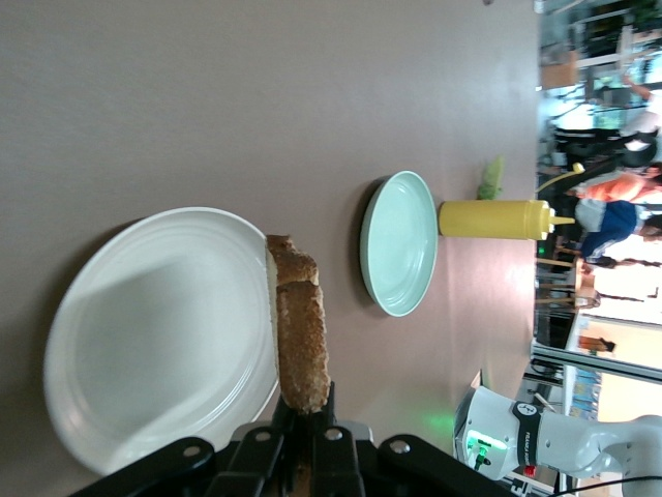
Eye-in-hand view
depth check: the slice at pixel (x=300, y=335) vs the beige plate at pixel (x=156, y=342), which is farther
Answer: That's the beige plate.
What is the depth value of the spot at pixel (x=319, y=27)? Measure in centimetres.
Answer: 42 cm from the camera.
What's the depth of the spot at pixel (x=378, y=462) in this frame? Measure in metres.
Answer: About 0.11 m.
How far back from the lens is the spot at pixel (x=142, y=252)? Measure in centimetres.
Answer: The spot at pixel (x=142, y=252) sits about 28 cm away.
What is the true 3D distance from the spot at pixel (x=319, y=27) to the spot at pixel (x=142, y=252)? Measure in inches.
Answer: Roughly 12 in in a straight line.
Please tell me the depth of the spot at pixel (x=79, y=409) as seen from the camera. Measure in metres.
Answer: Approximately 0.25 m.
